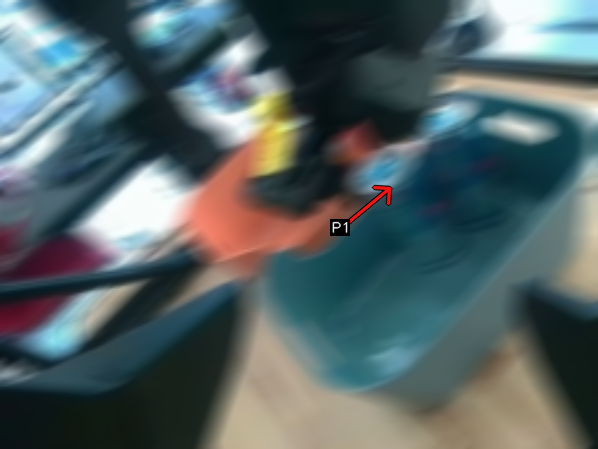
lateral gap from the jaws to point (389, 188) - 2.2 centimeters to the right.
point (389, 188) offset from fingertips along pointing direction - 23.2 centimeters.
